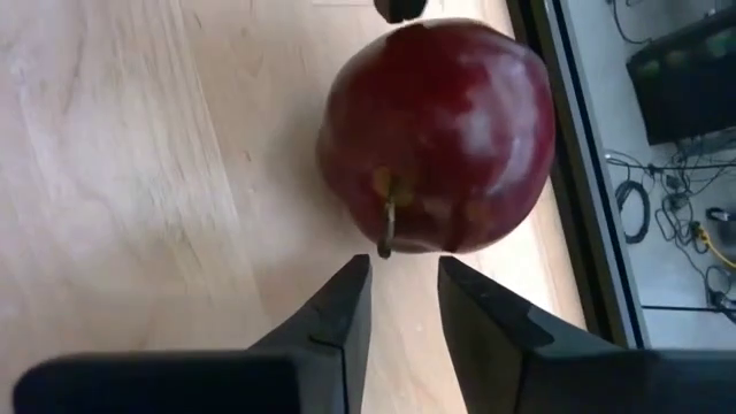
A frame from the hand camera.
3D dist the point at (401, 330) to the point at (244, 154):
0.090 m
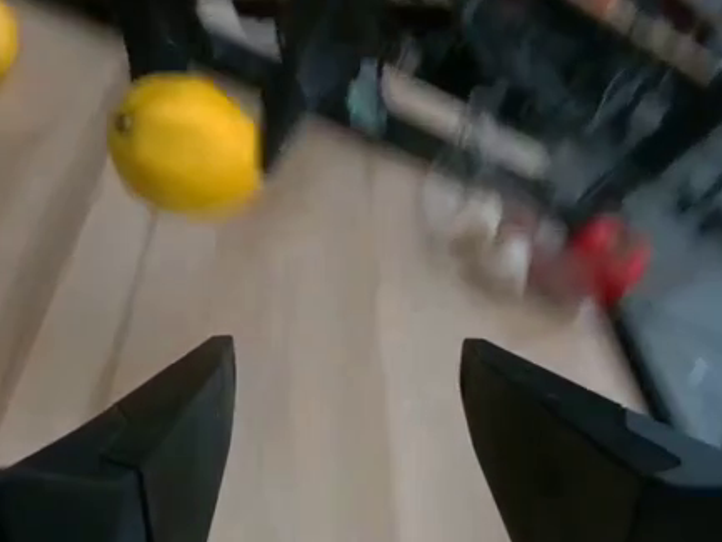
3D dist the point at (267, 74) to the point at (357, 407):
0.353 m
